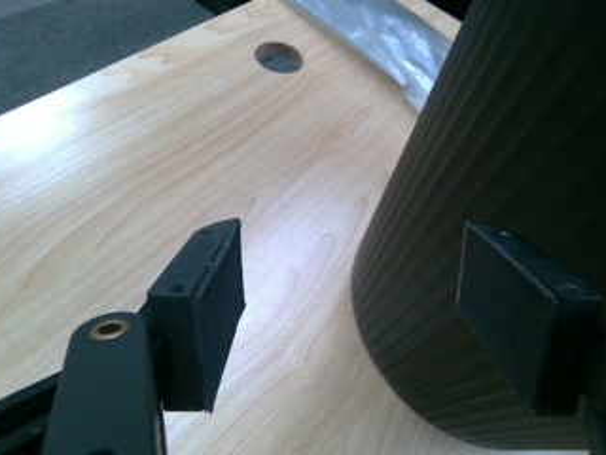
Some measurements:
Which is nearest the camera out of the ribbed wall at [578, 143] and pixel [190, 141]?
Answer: The ribbed wall at [578, 143].
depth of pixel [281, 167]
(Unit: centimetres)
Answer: 34.0 cm.
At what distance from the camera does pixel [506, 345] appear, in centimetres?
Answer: 8.1 cm.
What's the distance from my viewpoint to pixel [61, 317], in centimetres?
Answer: 25.0 cm.
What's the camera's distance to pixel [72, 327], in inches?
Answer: 9.8 in.
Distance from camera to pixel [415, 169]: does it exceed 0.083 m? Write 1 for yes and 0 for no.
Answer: 1
